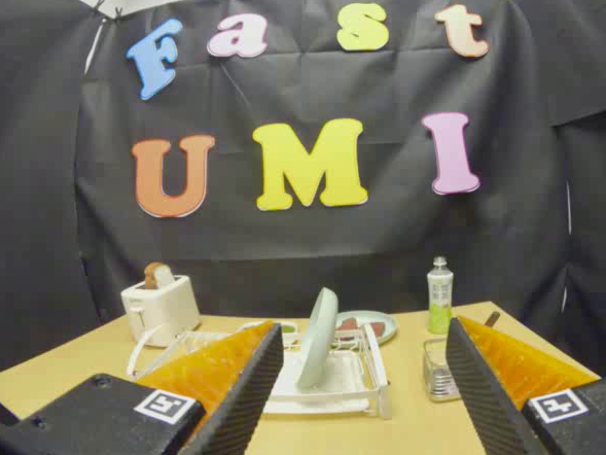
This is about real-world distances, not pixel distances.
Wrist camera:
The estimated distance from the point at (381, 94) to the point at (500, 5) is 77.0 cm.
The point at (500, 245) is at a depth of 95.7 cm.
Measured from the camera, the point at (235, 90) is 101.4 cm away.
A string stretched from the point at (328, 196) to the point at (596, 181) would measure 87.1 cm.
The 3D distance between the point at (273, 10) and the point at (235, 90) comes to 40.9 cm.
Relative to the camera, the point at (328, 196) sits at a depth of 101.9 cm.
